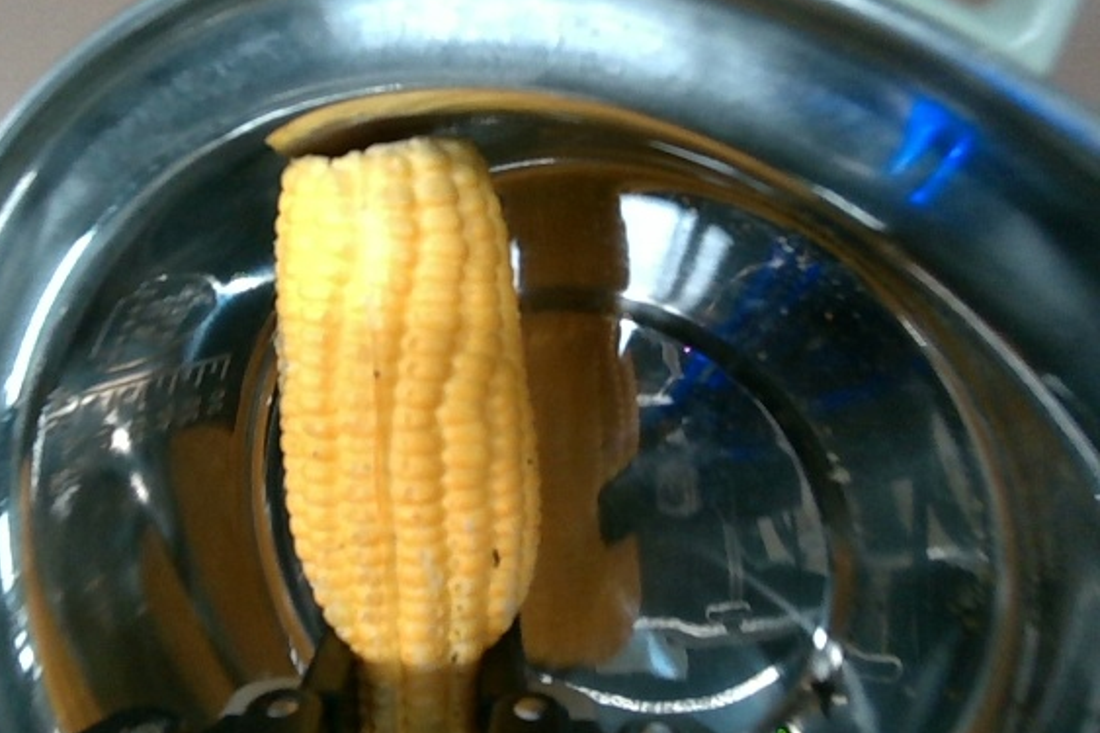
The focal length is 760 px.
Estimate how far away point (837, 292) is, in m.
0.172
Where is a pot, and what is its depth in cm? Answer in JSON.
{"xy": [811, 200], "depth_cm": 9.9}
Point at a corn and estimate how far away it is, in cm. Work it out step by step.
Pixel: (411, 481)
Endpoints: (288, 502), (537, 482)
Span in pixels = sqrt((537 - 288)^2 + (502 - 482)^2) = 250 px
True span: about 4.4 cm
Distance from the camera = focal length * true span / span in pixels = 760 * 4.4 / 250 = 13.4 cm
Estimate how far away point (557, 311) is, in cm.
19.8
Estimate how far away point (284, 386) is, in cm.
13.2
